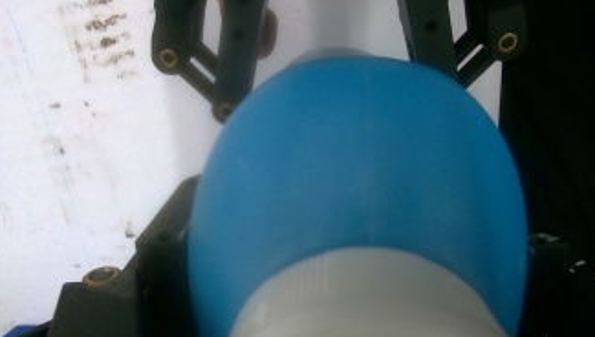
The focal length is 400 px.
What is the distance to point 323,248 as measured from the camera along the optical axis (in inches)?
2.58

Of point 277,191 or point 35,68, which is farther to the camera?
point 35,68

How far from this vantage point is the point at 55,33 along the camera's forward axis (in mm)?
253

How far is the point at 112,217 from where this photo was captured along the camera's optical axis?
28.8cm

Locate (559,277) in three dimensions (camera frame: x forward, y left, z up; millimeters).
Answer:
(78, -52, -22)

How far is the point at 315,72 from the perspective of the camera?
78mm

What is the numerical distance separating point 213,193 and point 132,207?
0.767 feet

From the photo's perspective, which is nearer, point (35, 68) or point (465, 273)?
point (465, 273)

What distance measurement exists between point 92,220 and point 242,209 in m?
0.26

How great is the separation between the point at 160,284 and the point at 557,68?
364 millimetres

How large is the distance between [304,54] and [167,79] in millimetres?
90

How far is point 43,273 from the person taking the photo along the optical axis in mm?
311

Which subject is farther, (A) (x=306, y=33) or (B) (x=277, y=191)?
(A) (x=306, y=33)

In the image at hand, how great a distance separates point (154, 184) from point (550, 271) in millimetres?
249

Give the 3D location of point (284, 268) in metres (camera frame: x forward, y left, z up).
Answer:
(0.065, 0.002, -0.017)

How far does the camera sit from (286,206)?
0.225ft

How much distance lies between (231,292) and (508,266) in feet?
0.17

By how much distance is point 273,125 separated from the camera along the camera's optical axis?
0.07 metres

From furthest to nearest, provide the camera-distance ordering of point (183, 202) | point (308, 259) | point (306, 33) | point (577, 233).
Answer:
point (577, 233), point (306, 33), point (183, 202), point (308, 259)

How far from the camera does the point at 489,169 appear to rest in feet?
0.24

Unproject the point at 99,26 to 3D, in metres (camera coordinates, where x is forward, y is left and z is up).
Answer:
(0.248, 0.124, 0.089)

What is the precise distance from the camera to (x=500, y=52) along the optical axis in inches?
4.28

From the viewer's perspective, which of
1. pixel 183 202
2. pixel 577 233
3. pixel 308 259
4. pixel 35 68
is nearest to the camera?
pixel 308 259
